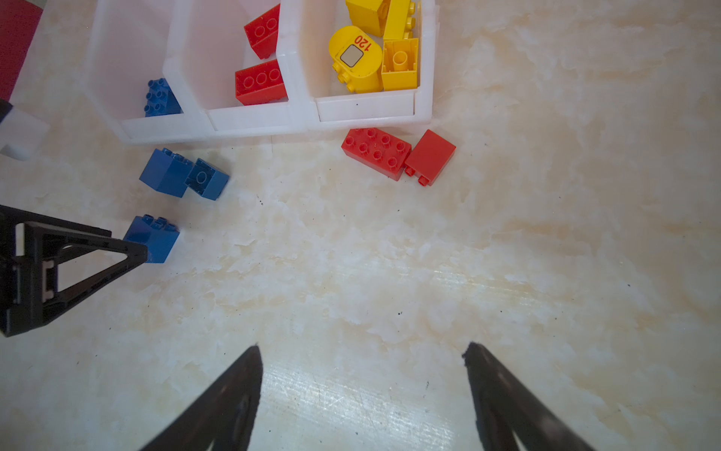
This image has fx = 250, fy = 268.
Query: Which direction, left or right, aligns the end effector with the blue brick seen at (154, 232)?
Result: left
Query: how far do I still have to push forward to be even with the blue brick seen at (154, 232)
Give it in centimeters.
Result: 18 centimeters
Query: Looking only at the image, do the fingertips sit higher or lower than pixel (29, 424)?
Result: higher
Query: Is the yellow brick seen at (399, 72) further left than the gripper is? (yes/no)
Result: no
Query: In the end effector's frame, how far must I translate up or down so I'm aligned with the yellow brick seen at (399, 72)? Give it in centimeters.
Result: up: 10 centimeters
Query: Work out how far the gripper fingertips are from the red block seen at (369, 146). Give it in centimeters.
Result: 20 centimeters
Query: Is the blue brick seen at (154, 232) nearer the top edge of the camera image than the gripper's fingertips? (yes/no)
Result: yes
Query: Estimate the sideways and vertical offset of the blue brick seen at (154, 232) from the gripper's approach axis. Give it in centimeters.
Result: left: 23 centimeters, then down: 5 centimeters
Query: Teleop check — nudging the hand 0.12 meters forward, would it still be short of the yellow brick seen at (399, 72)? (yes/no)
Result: yes
